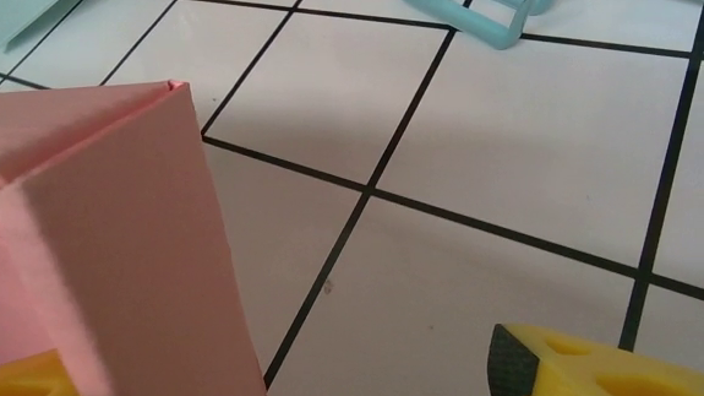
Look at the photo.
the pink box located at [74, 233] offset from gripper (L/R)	Left 1 inch
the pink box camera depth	2 inches
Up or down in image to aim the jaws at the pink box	Up
